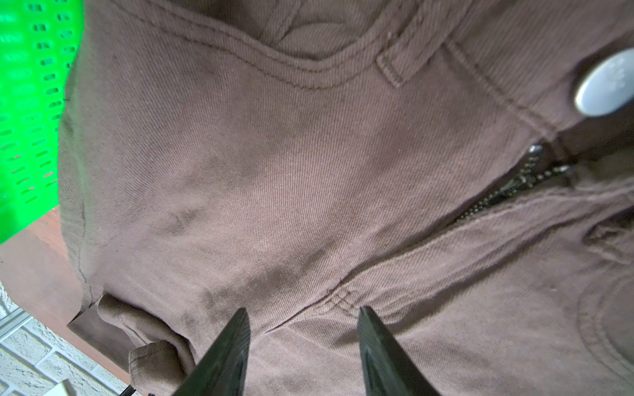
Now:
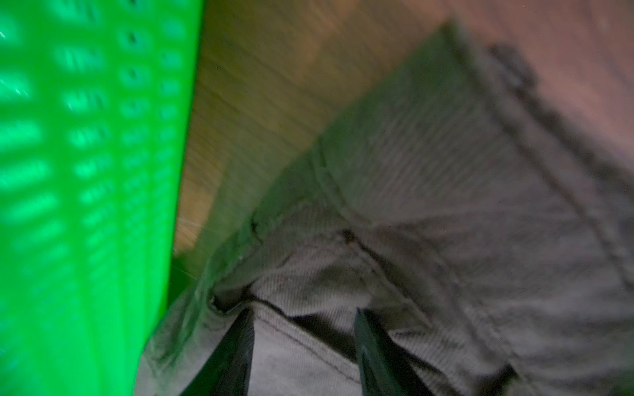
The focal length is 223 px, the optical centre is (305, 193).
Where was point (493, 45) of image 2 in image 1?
out of view
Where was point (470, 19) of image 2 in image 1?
out of view
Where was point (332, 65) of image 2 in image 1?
out of view
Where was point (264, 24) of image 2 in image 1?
out of view
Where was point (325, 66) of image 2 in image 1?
out of view
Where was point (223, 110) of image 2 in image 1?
out of view
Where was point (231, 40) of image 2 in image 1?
out of view
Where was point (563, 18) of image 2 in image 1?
out of view
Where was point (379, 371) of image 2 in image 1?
on the gripper
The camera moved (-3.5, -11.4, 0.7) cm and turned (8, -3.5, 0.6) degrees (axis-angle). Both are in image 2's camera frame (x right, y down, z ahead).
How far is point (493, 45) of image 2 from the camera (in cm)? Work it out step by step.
Match in image 1: out of view, so can't triangulate
Depth by eye ≈ 5.4 cm
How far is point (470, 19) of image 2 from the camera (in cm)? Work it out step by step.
Match in image 1: out of view, so can't triangulate
Depth by eye ≈ 5.3 cm
